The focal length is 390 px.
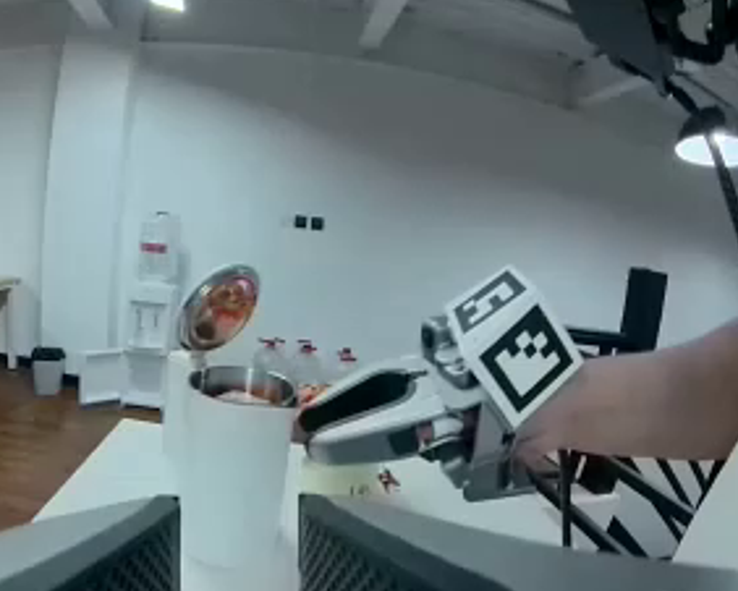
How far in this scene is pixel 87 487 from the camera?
1.474 feet

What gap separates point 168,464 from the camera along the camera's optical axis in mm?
582

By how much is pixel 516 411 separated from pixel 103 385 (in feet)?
8.673

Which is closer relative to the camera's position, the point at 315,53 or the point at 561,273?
the point at 315,53

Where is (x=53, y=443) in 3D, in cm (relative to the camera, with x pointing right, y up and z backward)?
(-163.3, -82.1, -158.2)

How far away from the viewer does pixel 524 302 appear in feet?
0.876

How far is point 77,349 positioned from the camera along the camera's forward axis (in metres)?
2.264

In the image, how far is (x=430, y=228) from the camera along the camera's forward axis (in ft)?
10.064

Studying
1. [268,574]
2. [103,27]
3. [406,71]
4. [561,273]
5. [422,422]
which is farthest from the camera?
[561,273]

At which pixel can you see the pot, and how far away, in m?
(231, 472), 0.389 m

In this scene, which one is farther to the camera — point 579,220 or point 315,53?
point 579,220

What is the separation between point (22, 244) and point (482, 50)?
396.3 cm

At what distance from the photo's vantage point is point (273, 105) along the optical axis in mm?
2659

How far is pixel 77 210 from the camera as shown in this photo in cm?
217.2

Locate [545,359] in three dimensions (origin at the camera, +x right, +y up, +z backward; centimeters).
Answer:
(11.9, -4.1, -26.8)

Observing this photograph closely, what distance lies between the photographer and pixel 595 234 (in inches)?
135.80

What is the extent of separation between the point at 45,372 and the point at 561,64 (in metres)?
4.762

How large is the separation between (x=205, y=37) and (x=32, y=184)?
5.694 feet
